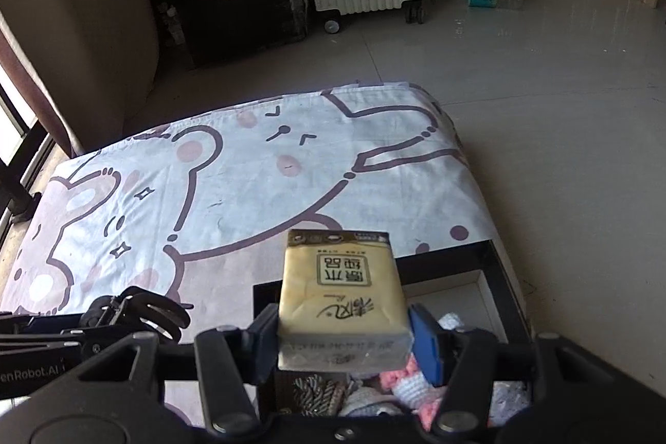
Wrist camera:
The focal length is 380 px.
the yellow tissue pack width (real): 4.5 centimetres
